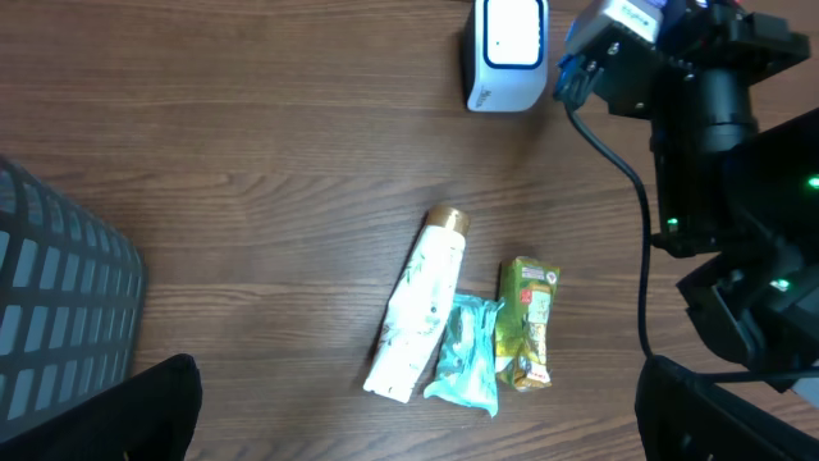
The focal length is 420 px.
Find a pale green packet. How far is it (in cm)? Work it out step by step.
Pixel: (465, 384)
Endpoints: (460, 403), (489, 299)
Apparent size = sqrt((489 - 460)^2 + (403 - 299)^2) = 108 px
Real size: about 11.4 cm
Distance = focal length * real size / apparent size = 420 * 11.4 / 108 = 44.3 cm
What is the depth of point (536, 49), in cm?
48.0
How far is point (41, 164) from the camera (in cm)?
43.8
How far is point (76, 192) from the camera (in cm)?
43.7
